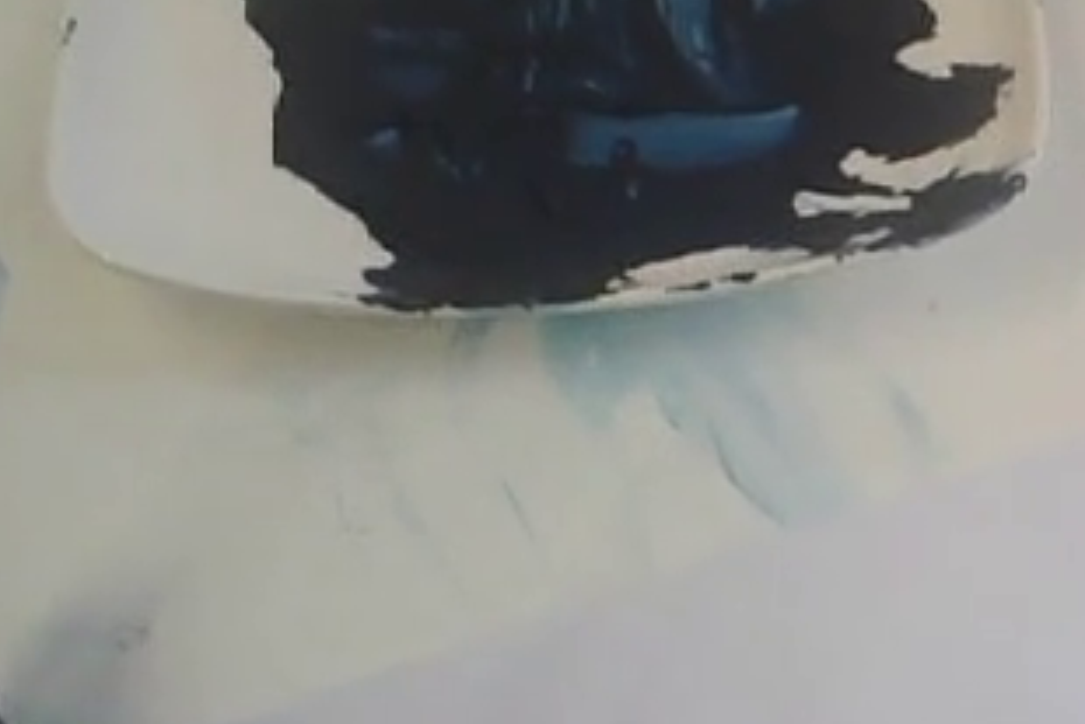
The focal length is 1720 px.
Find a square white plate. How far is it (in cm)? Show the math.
Location: (428, 82)
Edges: (61, 82), (1044, 82)
Apparent size = 1044 − 61 = 983 px
True size ≈ 24.2 cm
Distance from the camera = focal length × true size / apparent size = 1720 × 24.2 / 983 = 42.3 cm
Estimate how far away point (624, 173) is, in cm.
42.1
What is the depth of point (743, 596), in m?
0.37
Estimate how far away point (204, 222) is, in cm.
41.2
